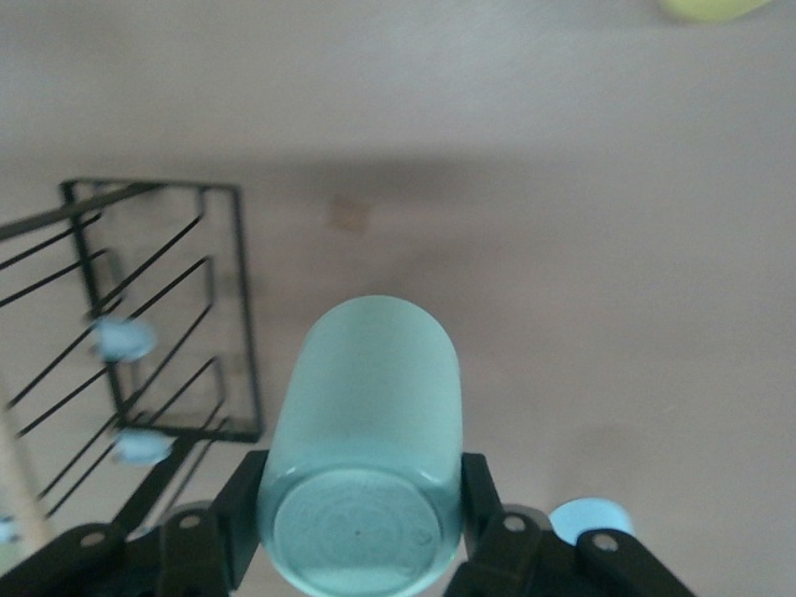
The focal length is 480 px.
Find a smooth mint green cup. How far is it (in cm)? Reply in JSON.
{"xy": [361, 503], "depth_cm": 12.8}
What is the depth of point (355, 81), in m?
0.315
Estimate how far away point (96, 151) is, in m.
0.346
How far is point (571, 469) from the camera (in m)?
0.428
